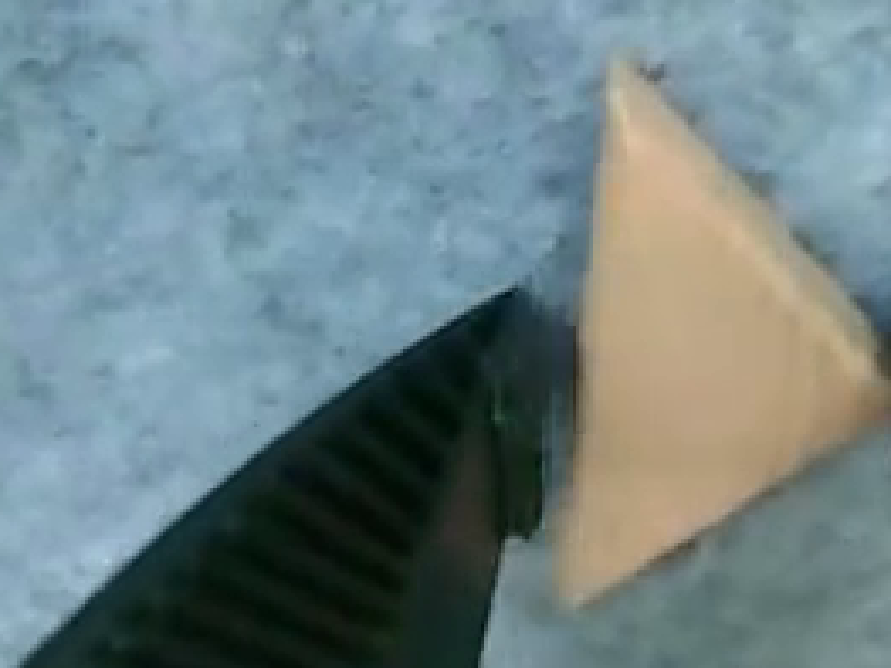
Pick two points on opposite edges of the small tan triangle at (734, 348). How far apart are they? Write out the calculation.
Actual size ≈ 2.3 cm
Opposite edges: (576, 330), (886, 366)
Size in the image = √((886 - 576)² + (366 - 330)²) = 312 px
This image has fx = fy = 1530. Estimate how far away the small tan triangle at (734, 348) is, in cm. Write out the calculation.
Distance = focal length × actual size / size in the image = 1530 × 2.3 / 312 = 11.3 cm
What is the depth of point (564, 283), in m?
0.12
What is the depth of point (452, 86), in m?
0.11
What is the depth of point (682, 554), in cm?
13.2
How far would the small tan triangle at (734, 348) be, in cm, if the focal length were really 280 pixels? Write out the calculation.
Distance = focal length × actual size / size in the image = 280 × 2.3 / 312 = 2.1 cm
